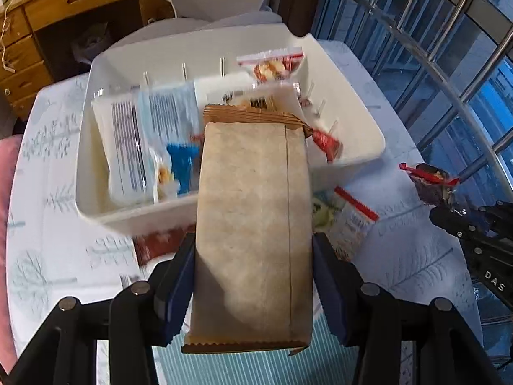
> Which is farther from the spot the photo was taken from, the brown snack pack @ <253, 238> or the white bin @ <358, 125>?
The white bin lies farther out.
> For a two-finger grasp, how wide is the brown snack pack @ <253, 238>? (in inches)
About 2.1 inches across.
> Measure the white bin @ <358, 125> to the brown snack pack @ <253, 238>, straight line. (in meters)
Somewhere around 0.238 meters.
